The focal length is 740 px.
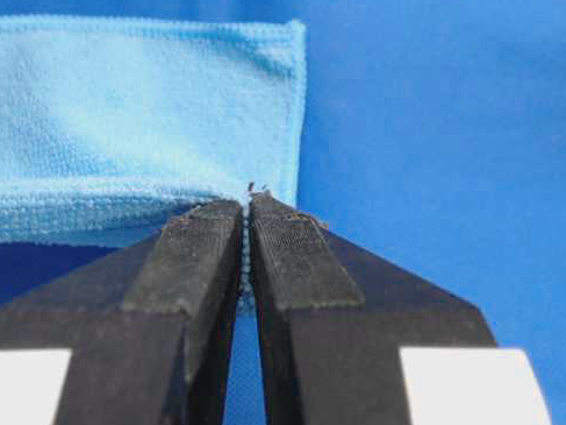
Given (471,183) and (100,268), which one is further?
(471,183)

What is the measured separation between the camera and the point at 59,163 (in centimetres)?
17.5

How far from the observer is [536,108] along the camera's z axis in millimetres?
219

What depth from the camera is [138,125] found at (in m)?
0.18

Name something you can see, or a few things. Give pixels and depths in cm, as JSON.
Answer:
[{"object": "towel", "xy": [93, 134], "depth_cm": 17.9}]

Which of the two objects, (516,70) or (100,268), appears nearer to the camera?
(100,268)

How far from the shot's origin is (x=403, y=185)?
210 millimetres

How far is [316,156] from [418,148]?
0.03 meters

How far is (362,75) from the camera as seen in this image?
0.22 metres

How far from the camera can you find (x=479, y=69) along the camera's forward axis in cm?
22.0

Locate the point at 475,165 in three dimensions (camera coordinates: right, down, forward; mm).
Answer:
(55, -13, 214)

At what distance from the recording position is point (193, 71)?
7.59 inches

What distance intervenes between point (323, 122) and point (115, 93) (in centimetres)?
6.0

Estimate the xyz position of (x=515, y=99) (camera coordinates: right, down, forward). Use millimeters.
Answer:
(68, -33, 219)

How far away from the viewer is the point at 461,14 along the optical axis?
0.22 meters

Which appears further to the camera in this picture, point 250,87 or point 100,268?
point 250,87

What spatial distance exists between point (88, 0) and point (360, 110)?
85 mm

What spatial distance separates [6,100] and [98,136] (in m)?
0.03
